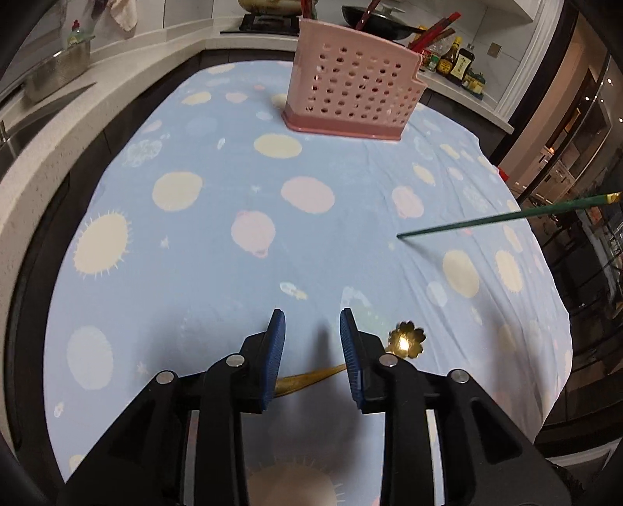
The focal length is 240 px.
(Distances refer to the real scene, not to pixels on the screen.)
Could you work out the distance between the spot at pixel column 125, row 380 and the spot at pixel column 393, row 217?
In the real scene, the spot at pixel column 125, row 380 and the spot at pixel column 393, row 217 are separated by 26.1 centimeters, point to point.
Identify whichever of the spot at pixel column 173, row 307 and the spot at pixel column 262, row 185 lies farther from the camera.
Checking the spot at pixel column 173, row 307 against the spot at pixel column 262, row 185, the farther from the camera turns out to be the spot at pixel column 262, row 185.
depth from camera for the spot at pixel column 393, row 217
The camera's distance to the spot at pixel column 393, row 217 comes out to 22.5 centimeters.
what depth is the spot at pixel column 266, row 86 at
The scene depth at the spot at pixel column 266, row 86 is 34.3 centimeters.
